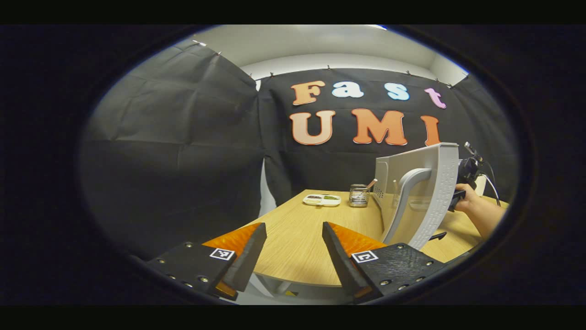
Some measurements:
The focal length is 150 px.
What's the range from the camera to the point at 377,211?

0.481 meters

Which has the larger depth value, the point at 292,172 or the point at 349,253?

the point at 292,172

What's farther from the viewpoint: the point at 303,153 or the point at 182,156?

the point at 303,153

